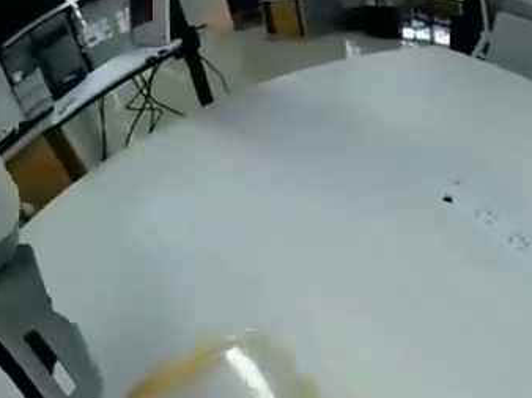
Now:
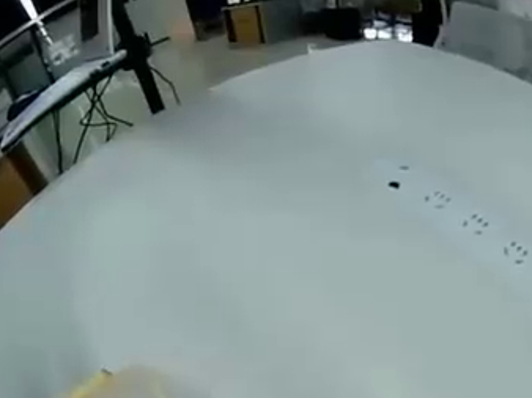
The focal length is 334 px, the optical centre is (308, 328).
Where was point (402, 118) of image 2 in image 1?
[448, 130]
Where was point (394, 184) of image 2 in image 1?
[447, 199]
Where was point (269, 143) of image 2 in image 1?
[323, 146]
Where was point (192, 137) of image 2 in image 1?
[245, 132]
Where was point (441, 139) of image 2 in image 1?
[485, 154]
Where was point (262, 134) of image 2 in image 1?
[315, 135]
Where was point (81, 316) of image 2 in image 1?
[136, 299]
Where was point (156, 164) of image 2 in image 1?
[209, 156]
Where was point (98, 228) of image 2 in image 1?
[152, 215]
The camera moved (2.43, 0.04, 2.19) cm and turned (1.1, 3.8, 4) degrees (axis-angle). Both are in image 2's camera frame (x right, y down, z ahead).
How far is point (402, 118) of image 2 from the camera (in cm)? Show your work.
In image 1: (448, 130)
Lens distortion: too large to triangulate
Depth by eye ≈ 35.8 cm
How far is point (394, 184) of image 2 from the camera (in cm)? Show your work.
In image 1: (447, 199)
Lens distortion: too large to triangulate
Depth by eye ≈ 28.5 cm
